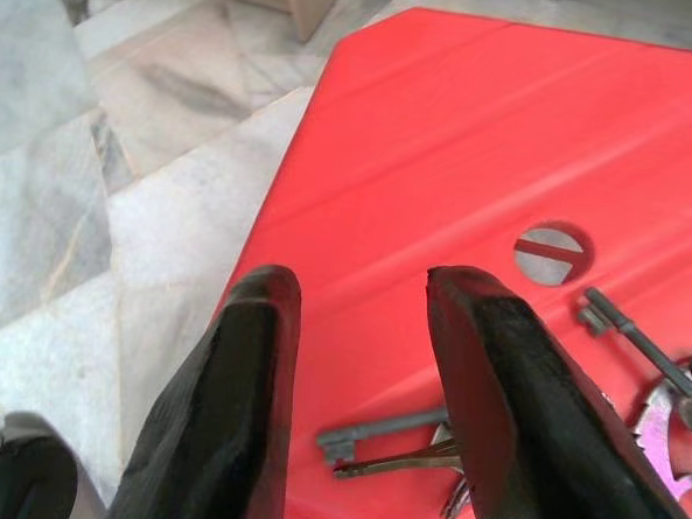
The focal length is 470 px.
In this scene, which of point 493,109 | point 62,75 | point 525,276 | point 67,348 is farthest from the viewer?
point 62,75

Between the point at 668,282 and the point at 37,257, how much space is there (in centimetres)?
84.1

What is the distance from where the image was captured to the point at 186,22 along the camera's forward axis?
902 millimetres

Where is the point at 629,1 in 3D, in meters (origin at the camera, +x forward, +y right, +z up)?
(0.820, 0.504, 0.458)

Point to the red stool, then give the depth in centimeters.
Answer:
(469, 149), 22.0 centimeters

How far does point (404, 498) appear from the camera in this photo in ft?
0.551

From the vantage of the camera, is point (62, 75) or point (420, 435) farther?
point (62, 75)

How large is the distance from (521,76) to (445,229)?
95mm

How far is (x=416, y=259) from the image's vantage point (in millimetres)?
202

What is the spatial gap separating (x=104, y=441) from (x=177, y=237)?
0.300m

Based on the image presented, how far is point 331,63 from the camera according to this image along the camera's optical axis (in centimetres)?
25.2

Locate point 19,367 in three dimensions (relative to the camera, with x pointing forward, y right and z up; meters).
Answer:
(0.686, -0.472, -0.156)

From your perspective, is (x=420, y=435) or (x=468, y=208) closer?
(x=420, y=435)

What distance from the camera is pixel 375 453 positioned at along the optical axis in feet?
0.573

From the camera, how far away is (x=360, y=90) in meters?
0.242

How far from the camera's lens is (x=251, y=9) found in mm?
894

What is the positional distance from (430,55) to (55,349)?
0.687 metres

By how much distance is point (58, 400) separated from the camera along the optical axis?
66.0 centimetres
